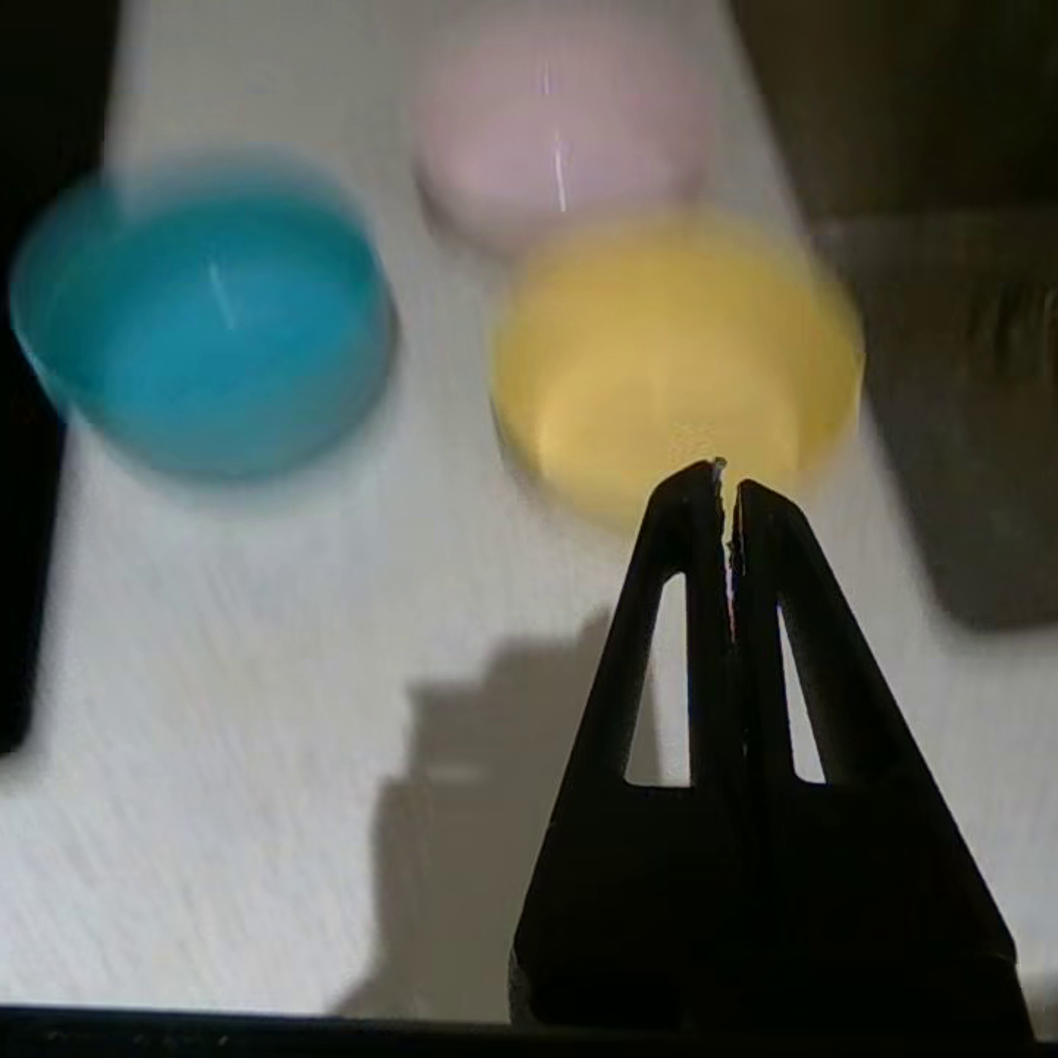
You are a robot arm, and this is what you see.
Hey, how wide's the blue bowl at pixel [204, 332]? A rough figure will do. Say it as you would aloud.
one hundred twenty millimetres

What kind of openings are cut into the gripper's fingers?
Long, narrow triangular slots

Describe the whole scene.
Three round bowls in different colours sit on a pale surface, and they look blurry. A gripper with its two fingers close together reaches in from the bottom and casts a shadow to its left. Dark areas border the pale surface on both sides.

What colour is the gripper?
Black

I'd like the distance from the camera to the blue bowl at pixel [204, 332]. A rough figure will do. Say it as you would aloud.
three hundred sixty-seven millimetres

